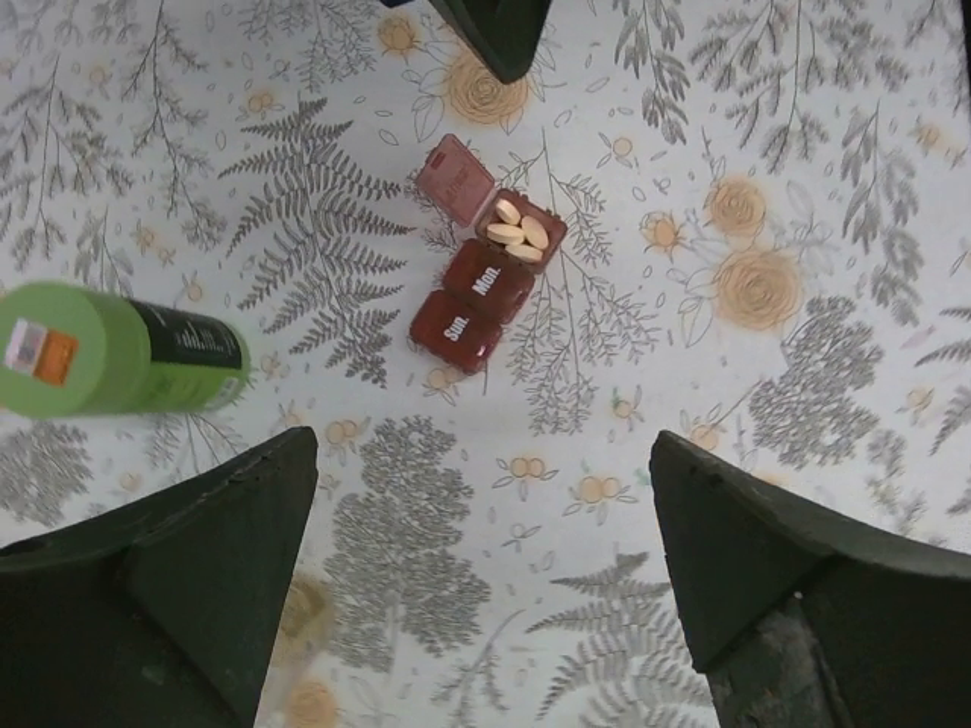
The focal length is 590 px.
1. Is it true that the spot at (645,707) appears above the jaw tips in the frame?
No
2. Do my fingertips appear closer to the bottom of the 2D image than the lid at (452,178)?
Yes
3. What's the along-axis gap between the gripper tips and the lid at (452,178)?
Around 152 mm
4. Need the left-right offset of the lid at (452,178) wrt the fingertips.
Left by 15 mm
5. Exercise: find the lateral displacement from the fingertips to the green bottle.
Left by 140 mm
